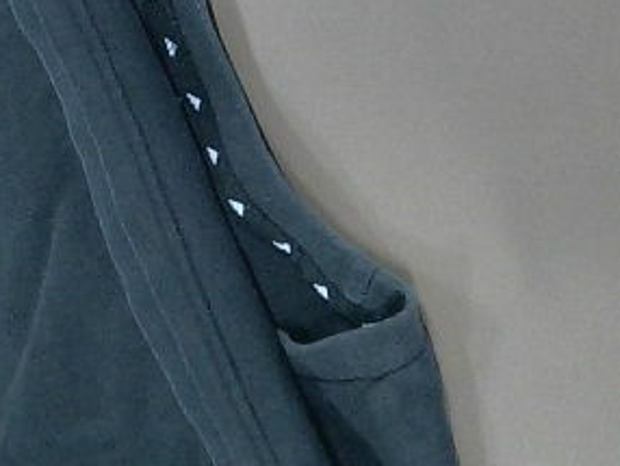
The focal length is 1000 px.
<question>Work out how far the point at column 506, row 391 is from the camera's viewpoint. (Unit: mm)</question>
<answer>300</answer>
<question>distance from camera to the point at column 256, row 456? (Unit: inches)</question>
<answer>12.5</answer>
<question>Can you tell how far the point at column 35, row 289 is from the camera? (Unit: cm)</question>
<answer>36.5</answer>
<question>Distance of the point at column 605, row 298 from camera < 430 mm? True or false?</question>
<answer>True.</answer>
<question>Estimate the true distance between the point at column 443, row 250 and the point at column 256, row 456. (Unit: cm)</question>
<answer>8.7</answer>
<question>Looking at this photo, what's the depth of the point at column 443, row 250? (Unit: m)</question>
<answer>0.302</answer>
